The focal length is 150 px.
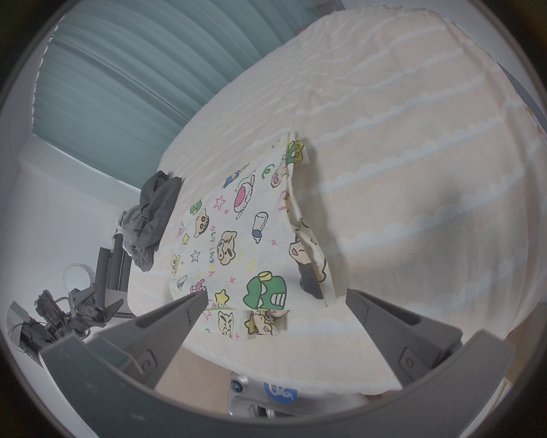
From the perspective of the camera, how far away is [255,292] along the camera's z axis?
14.3 centimetres

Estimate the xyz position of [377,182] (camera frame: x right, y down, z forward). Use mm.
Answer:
(116, -40, 140)

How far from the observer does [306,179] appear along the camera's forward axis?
0.19m

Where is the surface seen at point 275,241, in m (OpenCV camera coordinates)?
(0.003, 0.023, 0.149)

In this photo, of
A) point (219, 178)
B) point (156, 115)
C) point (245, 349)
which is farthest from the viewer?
point (156, 115)

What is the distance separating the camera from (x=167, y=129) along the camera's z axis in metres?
1.28

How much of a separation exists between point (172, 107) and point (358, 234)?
6.072 feet

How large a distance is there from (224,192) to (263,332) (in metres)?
0.20

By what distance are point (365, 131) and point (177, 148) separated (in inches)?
42.47

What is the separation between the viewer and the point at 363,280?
0.12 meters

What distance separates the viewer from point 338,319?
121 millimetres

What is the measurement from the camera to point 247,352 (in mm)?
157

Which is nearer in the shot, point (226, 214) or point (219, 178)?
point (226, 214)

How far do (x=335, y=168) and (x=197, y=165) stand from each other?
1.459ft

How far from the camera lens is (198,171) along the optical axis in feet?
1.39

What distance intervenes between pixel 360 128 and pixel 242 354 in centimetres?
35.5

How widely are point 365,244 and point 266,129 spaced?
286 mm

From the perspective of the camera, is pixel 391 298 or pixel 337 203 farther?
pixel 337 203

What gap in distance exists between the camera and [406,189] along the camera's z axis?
0.12 m

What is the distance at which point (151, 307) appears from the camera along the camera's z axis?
377mm

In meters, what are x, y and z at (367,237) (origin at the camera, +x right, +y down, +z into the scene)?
(0.094, 0.019, 0.132)

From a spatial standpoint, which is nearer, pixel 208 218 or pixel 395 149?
pixel 395 149

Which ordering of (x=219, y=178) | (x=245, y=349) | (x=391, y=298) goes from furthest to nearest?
(x=219, y=178)
(x=245, y=349)
(x=391, y=298)
